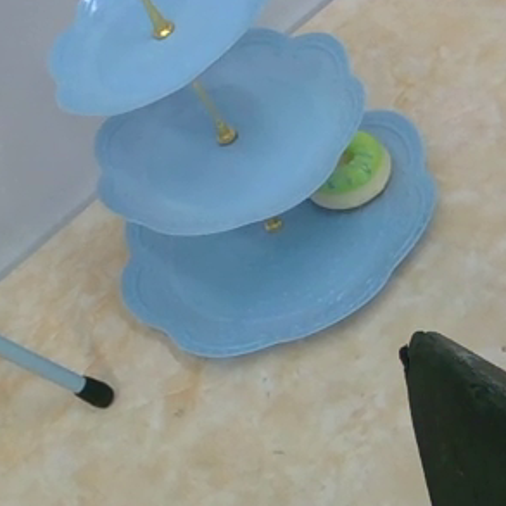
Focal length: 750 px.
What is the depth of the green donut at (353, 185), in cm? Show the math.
Real size ~ 6.3 cm
Edge pixels: (337, 207), (381, 143)
Apparent size = sqrt((381 - 337)**2 + (207 - 143)**2) = 78 px
Depth = focal length * real size / apparent size = 750 * 6.3 / 78 = 60.6 cm
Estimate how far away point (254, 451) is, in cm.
49.2
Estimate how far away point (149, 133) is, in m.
0.560
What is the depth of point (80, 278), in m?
0.672
